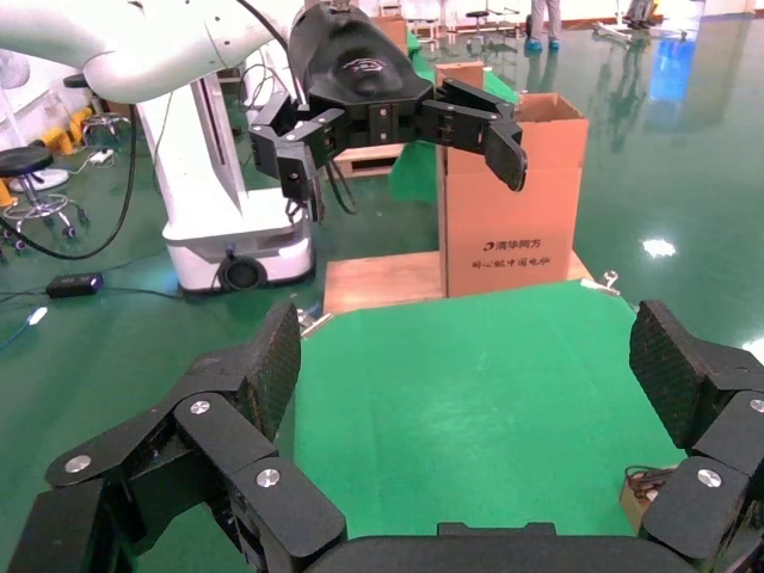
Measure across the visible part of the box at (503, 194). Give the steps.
Actual size ~ 38.5 cm
Edge pixels: (439, 197), (578, 192)
Apparent size = sqrt((578 - 439)**2 + (197 - 192)**2) = 139 px
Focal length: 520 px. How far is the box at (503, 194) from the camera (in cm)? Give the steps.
Distance from the camera = focal length * actual size / apparent size = 520 * 38.5 / 139 = 144.0 cm
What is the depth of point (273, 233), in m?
2.016
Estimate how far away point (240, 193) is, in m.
2.053
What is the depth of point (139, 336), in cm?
193.8
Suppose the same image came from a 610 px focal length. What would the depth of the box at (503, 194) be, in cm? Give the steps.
Distance from the camera = focal length * actual size / apparent size = 610 * 38.5 / 139 = 169.0 cm
